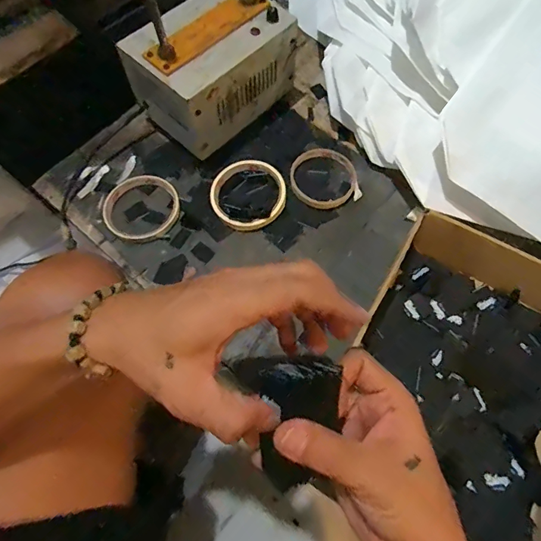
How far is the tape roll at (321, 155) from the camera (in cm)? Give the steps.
Edges: (289, 179), (358, 179)
Actual size ~ 8.6 cm
Size in pixels = 358 - 289 = 69 px
Focal length ~ 420 px
Depth = focal length * actual size / size in pixels = 420 * 8.6 / 69 = 52.3 cm
